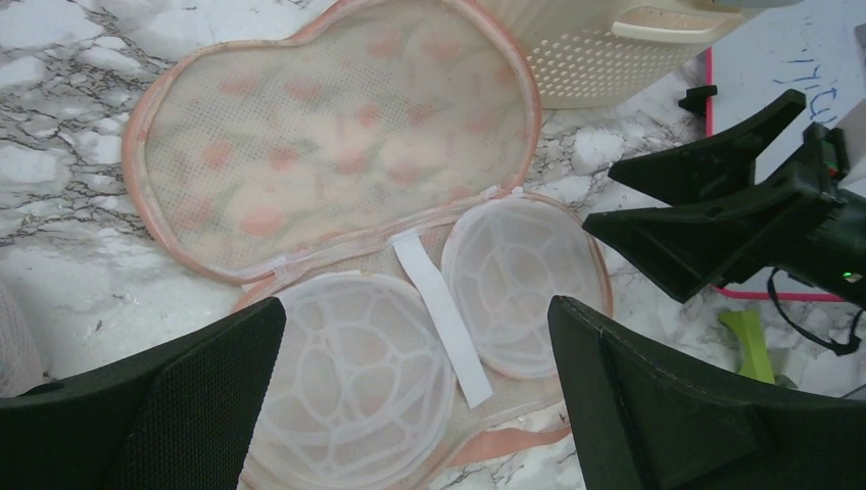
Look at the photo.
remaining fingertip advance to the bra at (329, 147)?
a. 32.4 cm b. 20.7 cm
b.
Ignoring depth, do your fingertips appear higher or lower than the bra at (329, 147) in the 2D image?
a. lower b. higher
a.
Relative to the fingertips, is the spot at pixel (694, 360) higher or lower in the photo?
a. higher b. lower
b.
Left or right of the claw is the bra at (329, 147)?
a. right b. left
b.
